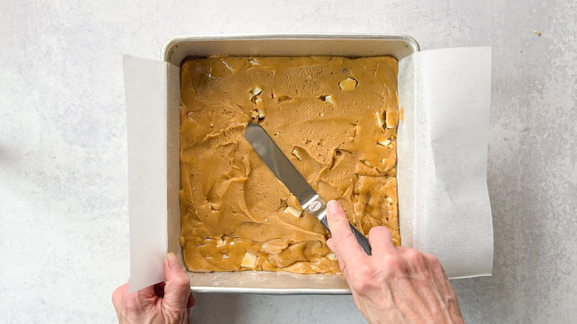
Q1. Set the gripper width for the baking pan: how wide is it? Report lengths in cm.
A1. 22.6 centimetres

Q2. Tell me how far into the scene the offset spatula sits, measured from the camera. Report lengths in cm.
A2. 45.7 centimetres

